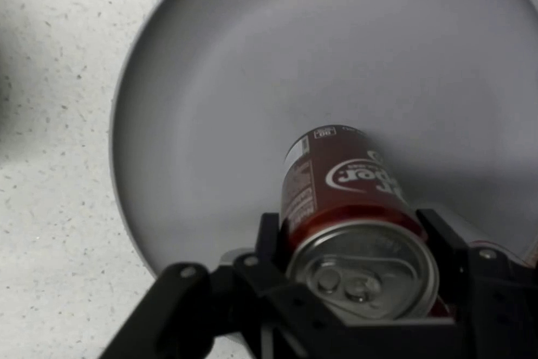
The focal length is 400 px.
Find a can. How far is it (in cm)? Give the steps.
Location: (361, 262)
Opposite edges: (284, 230), (417, 218)
Size in the image = √((417 − 284)² + (230 − 218)²) = 134 px
Real size ≈ 4.7 cm
Distance = focal length × real size / size in the image = 400 × 4.7 / 134 = 14.0 cm
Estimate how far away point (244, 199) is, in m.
0.247
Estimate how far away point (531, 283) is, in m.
0.115
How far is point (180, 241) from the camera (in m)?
0.249
